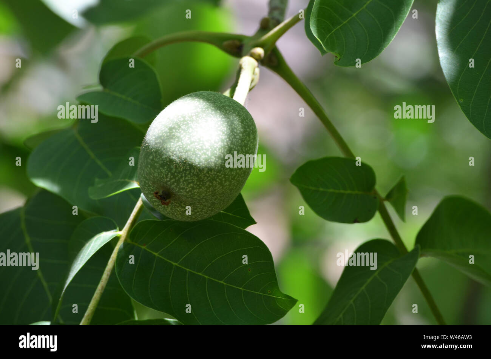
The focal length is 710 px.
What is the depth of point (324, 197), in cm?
28.4
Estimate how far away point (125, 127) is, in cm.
30.9
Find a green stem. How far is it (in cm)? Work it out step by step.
Position in the image: (348, 152)
Edges: (275, 48), (443, 323)
Size in pixels = √((443 − 275)² + (323 − 48)²) = 322 px
Real size ≈ 13.3 cm
Depth = focal length × real size / size in pixels = 710 × 13.3 / 322 = 29.3 cm
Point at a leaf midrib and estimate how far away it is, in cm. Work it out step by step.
Position in the image: (201, 274)
Edges: (127, 242), (289, 299)
Size in pixels = √((289 − 127)² + (299 − 242)²) = 172 px
Real size ≈ 6.0 cm
Depth = focal length × real size / size in pixels = 710 × 6.0 / 172 = 24.8 cm
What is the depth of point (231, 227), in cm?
24.2
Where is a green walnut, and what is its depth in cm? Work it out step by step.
Position in the image: (196, 156)
Edges: (162, 214), (231, 99)
Size in pixels = √((231 − 162)² + (214 − 99)²) = 134 px
Real size ≈ 4.0 cm
Depth = focal length × real size / size in pixels = 710 × 4.0 / 134 = 21.2 cm
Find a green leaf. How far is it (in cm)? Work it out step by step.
Position in the image: (201, 273)
Edges: (119, 251), (295, 300)
Size in pixels = √((295 − 119)² + (300 − 251)²) = 183 px
Real size ≈ 6.2 cm
Depth = focal length × real size / size in pixels = 710 × 6.2 / 183 = 24.1 cm
